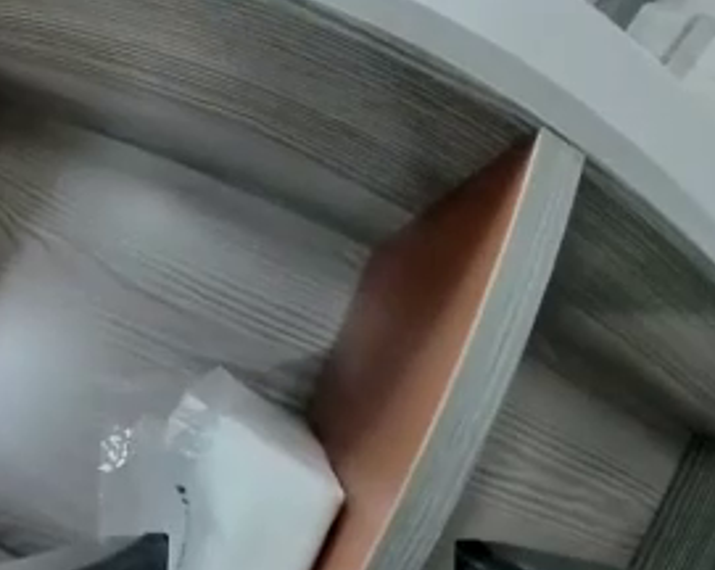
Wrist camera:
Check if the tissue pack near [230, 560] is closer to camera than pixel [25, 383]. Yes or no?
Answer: Yes.
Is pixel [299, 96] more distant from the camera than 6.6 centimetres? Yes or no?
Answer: Yes.
